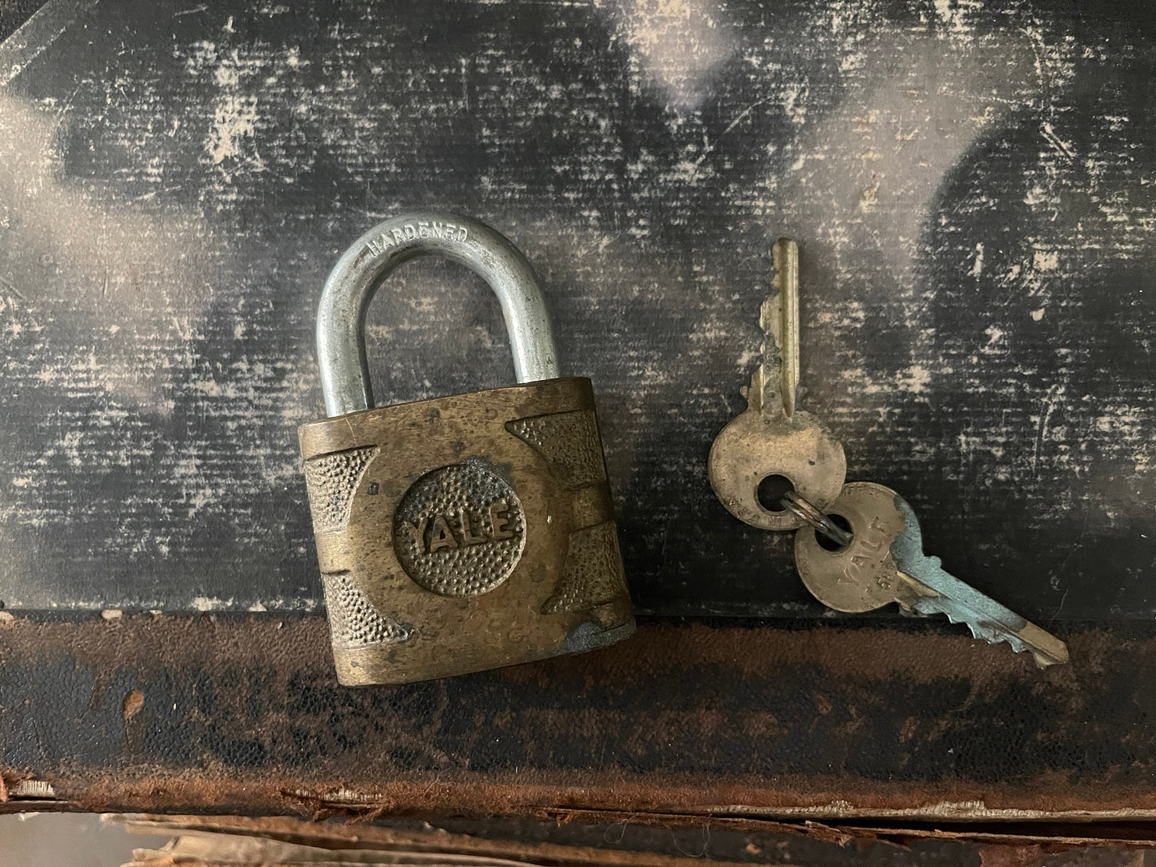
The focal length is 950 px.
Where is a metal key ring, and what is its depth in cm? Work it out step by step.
Position in the image: (815, 518)
Edge pixels: (782, 495), (850, 544)
Size in the image = sqrt((850 - 782)**2 + (544 - 495)**2) = 84 px
Real size ~ 1.7 cm
Depth = focal length * real size / size in the image = 950 * 1.7 / 84 = 19.2 cm
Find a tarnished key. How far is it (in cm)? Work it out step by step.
Position in the image: (776, 423)
Edge pixels: (769, 527), (785, 238)
Size in the image = sqrt((785 - 769)**2 + (527 - 238)**2) = 289 px
Real size ~ 5.9 cm
Depth = focal length * real size / size in the image = 950 * 5.9 / 289 = 19.4 cm
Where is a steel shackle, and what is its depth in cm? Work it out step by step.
Position in the image: (407, 248)
Edge pixels: (317, 321), (534, 277)
Size in the image = sqrt((534 - 317)**2 + (321 - 277)**2) = 221 px
Real size ~ 4.0 cm
Depth = focal length * real size / size in the image = 950 * 4.0 / 221 = 17.2 cm
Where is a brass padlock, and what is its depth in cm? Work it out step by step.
Position in the image: (458, 487)
Edge pixels: (410, 216), (489, 667)
Size in the image = sqrt((489 - 410)**2 + (667 - 216)**2) = 458 px
Real size ~ 8.2 cm
Depth = focal length * real size / size in the image = 950 * 8.2 / 458 = 17.0 cm
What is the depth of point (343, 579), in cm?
17.1
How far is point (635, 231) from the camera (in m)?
0.198
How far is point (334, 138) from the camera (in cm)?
19.8
